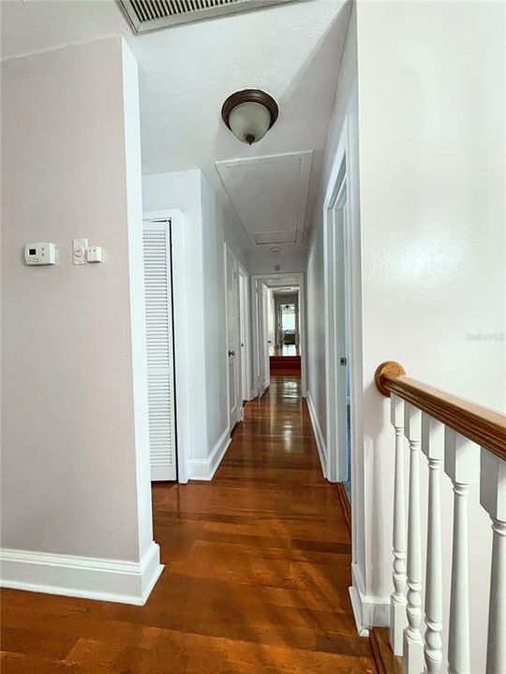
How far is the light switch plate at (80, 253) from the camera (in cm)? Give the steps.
Opposite edges: (79, 238), (79, 264)
Real span ≈ 11.3 cm
Apparent span = 264 − 238 = 26 px
Focal length ≈ 300 px
Depth = focal length × real span / apparent span = 300 × 11.3 / 26 = 130.4 cm
